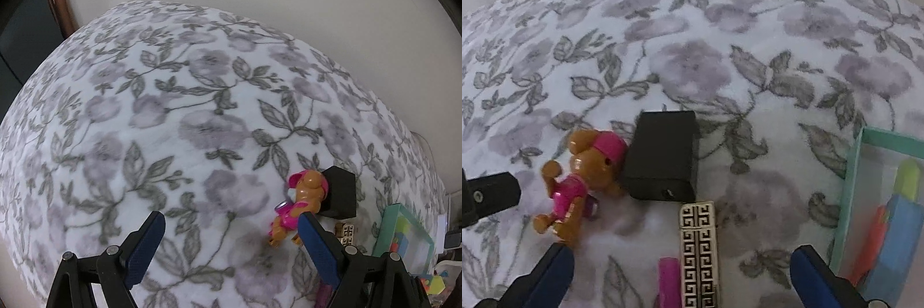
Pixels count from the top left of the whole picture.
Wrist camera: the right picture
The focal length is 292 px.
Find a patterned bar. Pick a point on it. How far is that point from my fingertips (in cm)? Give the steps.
Where the fingertips would meet: pixel (681, 243), depth ≈ 12.9 cm
Patterned bar: pixel (701, 273), depth ≈ 14.3 cm
Ahead = object depth - fingertip depth = 14.3 - 12.9 = 1.4 cm
Right of the fingertips ≈ 1.0 cm
Down from the fingertips ≈ 2.1 cm
Straight-line distance = √(ahead² + right² + down²) = √(1.4² + 1.0² + 2.1²) = 2.7 cm
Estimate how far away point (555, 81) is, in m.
0.267
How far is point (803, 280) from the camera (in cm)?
9.6
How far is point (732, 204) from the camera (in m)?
0.172
